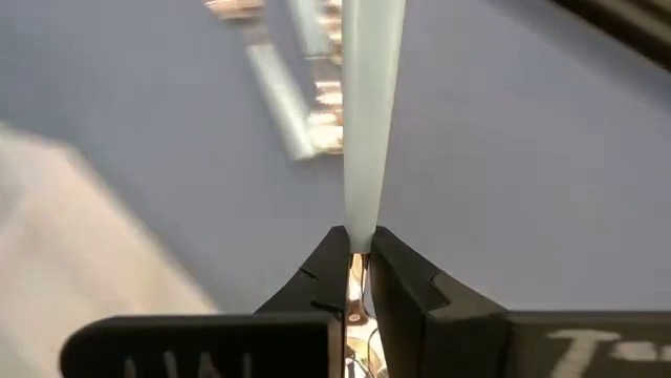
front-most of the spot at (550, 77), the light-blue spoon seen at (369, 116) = The light-blue spoon seen at (369, 116).
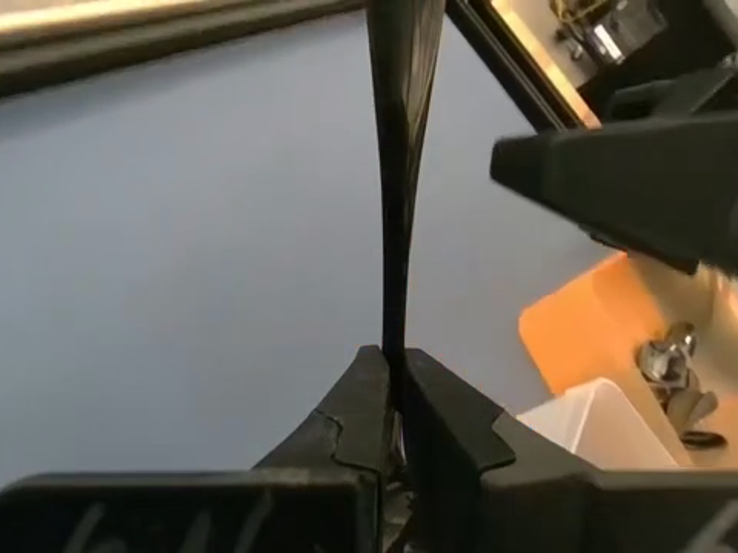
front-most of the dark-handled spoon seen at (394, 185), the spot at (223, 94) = The dark-handled spoon seen at (394, 185).
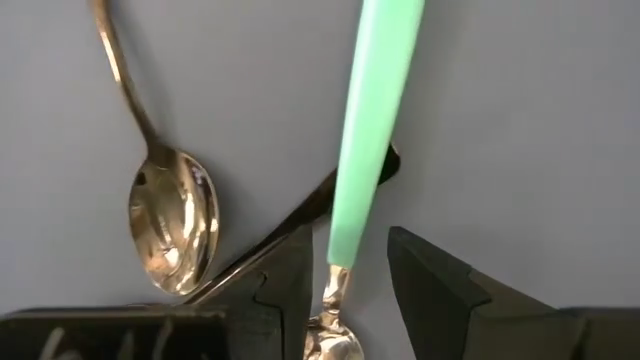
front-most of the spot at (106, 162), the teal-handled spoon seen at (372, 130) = The teal-handled spoon seen at (372, 130).
